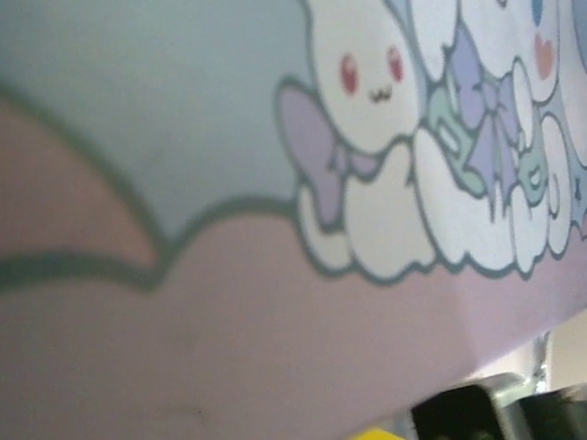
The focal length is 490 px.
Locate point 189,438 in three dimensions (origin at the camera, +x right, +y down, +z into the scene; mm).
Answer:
(-11, 23, 50)

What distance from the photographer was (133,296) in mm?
46

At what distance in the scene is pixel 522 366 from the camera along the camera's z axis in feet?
1.291

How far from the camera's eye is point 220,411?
52 mm

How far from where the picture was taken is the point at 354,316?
6.8 cm

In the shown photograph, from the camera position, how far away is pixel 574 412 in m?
0.170

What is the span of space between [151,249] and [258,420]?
0.080 feet

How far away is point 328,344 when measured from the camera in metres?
0.064

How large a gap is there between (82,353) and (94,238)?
11mm

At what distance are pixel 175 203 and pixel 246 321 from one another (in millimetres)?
16

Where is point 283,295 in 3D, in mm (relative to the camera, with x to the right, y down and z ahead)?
(-1, 9, 59)

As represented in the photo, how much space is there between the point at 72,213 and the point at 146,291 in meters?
0.010

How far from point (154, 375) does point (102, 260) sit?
0.042ft

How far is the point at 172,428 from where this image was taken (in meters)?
0.048

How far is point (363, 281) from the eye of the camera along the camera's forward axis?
6.9 cm

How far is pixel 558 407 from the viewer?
0.564 feet

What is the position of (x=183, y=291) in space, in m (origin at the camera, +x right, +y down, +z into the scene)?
(-0.012, 0.008, 0.050)
